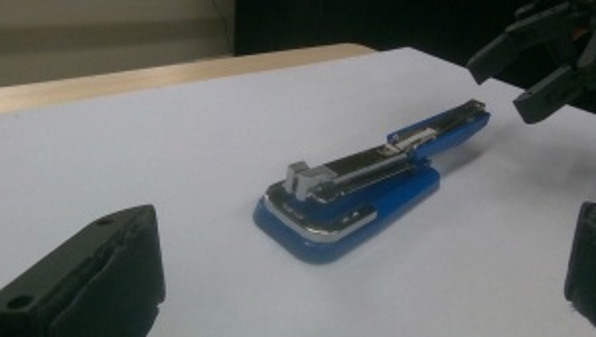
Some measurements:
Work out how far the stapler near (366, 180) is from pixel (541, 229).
0.127 meters.
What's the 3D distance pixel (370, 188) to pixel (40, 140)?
0.216 meters.
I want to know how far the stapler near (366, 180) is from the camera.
0.248 meters.
